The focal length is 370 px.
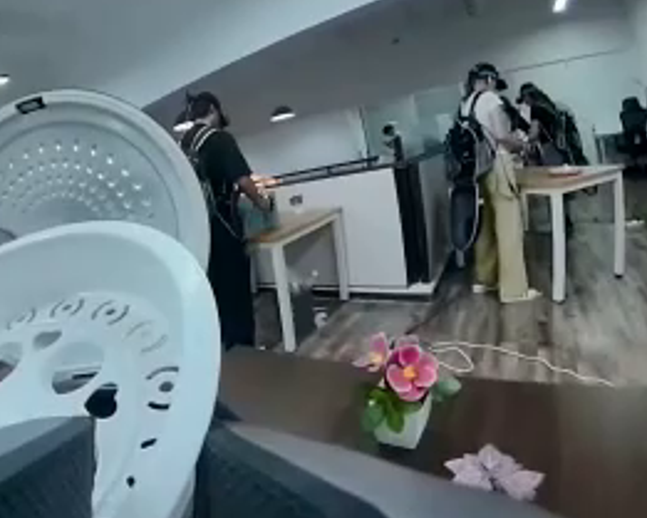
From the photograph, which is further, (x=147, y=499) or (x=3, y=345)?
(x=3, y=345)

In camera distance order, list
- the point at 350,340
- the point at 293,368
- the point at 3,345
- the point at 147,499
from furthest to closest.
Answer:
the point at 350,340 → the point at 293,368 → the point at 3,345 → the point at 147,499

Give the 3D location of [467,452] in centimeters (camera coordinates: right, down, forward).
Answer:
(19.0, 23.0, 46.7)

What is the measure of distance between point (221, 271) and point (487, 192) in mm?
1781

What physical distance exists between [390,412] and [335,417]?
0.435 ft

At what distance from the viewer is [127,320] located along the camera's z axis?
5.07 inches

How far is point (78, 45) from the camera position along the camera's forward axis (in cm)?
358.3

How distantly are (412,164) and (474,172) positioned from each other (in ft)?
1.41

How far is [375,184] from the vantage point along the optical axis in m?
2.78

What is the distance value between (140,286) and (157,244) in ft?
0.06

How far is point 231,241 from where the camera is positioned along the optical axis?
6.476 feet

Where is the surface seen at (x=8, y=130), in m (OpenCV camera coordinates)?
(-0.272, -0.121, 0.240)

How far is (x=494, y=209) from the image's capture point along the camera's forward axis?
258.9 cm

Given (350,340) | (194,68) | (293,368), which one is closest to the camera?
(293,368)

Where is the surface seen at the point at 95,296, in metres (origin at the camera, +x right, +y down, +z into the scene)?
(-0.092, 0.017, 0.134)

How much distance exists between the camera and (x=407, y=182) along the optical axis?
278.2cm

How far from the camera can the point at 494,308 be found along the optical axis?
8.395ft

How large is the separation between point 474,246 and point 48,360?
2891mm

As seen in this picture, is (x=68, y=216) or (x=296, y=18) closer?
(x=68, y=216)

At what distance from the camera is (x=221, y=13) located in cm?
284.0

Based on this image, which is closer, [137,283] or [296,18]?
[137,283]

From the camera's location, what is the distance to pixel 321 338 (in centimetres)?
244.6

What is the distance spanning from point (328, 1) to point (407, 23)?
3.34m
